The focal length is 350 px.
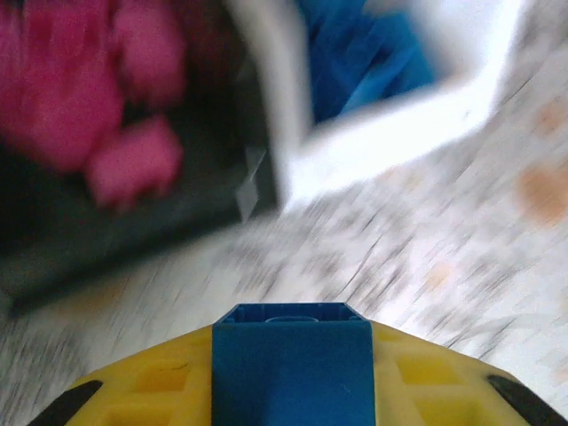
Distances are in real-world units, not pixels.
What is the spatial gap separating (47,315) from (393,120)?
0.171 metres

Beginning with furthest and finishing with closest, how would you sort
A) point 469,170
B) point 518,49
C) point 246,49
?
point 518,49 → point 469,170 → point 246,49

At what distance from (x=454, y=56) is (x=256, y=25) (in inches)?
4.69

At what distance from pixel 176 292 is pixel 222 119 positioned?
0.266 feet

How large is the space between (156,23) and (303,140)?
0.288 feet

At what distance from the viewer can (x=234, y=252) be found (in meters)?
0.168

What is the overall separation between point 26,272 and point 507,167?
0.249 metres

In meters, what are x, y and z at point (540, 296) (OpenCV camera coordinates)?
(0.146, 0.048, 0.197)

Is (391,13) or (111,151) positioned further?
(391,13)

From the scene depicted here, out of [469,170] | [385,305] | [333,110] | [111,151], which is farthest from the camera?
[469,170]

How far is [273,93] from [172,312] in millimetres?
107

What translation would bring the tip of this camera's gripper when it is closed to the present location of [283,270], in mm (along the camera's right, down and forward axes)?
(-4, -6, 78)

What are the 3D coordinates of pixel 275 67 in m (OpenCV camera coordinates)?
(-0.004, -0.045, 0.106)

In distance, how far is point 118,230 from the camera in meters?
0.116

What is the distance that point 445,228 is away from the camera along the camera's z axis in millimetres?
195

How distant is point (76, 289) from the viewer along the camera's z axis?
11.9 centimetres

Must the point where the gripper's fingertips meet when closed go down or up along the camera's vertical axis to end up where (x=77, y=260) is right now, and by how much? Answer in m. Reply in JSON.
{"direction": "up", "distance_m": 0.019}

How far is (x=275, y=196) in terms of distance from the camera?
13.5 cm

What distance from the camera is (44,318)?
0.146 metres

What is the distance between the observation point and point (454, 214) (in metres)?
0.199

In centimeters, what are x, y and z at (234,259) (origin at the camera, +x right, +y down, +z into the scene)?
(-2.5, 2.2, 16.8)

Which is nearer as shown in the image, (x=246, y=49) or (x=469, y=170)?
(x=246, y=49)

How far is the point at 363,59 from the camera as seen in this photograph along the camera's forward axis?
162 millimetres

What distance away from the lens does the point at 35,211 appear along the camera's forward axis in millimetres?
150

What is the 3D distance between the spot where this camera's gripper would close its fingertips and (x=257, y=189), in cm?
5.8

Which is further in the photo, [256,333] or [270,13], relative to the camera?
[270,13]

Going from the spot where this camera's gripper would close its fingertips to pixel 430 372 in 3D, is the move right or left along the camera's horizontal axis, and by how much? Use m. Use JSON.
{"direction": "right", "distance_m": 0.026}
